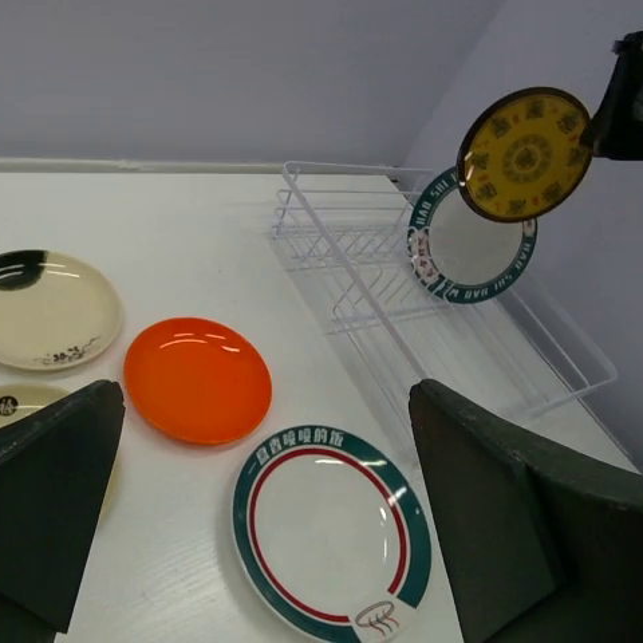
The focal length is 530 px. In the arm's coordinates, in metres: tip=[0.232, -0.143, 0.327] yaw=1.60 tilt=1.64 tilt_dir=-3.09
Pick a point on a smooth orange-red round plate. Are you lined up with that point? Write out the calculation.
Smooth orange-red round plate: pixel (197, 381)
Where the gripper would land, going straight down: (116, 639)
Error right in the picture ~ 0.032 m
Error up in the picture ~ 0.232 m
Picture right, in the arm's axes = (cos(yaw), sin(yaw)) = (cos(1.60), sin(1.60)) = (-0.029, 1.000)
Picture up, in the arm's axes = (-sin(yaw), cos(yaw)) = (-1.000, -0.029)
Move = error right * picture right + error up * picture up = 0.032 * (-0.029, 1.000) + 0.232 * (-1.000, -0.029) = (-0.233, 0.025) m
Goal = tip + move = (0.232, -0.143) + (-0.233, 0.025) = (-0.001, -0.118) m
Distance to move = sqrt((-0.233)**2 + 0.025**2) = 0.234 m
Lined up (within 0.02 m)? 0.234 >= 0.02, so no
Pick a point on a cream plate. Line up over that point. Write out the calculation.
Cream plate: pixel (34, 308)
Where the gripper would land, going straight down: (116, 639)
Error right in the picture ~ -0.136 m
Error up in the picture ~ 0.273 m
Picture right, in the arm's axes = (cos(yaw), sin(yaw)) = (cos(1.60), sin(1.60)) = (-0.029, 1.000)
Picture up, in the arm's axes = (-sin(yaw), cos(yaw)) = (-1.000, -0.029)
Move = error right * picture right + error up * picture up = -0.136 * (-0.029, 1.000) + 0.273 * (-1.000, -0.029) = (-0.269, -0.144) m
Goal = tip + move = (0.232, -0.143) + (-0.269, -0.144) = (-0.037, -0.287) m
Distance to move = sqrt((-0.269)**2 + (-0.144)**2) = 0.305 m
Lined up before the move (within 0.02 m)? 0.305 >= 0.02, so no
